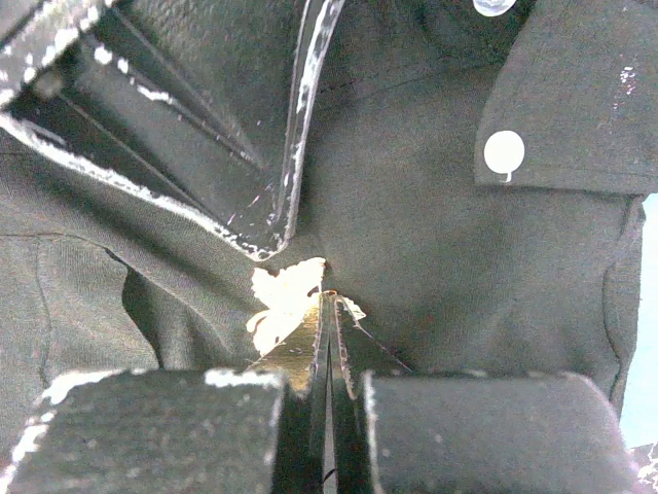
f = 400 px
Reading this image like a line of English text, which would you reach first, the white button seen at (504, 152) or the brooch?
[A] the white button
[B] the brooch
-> [B] the brooch
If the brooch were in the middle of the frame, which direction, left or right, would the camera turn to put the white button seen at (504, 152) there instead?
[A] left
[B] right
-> [B] right
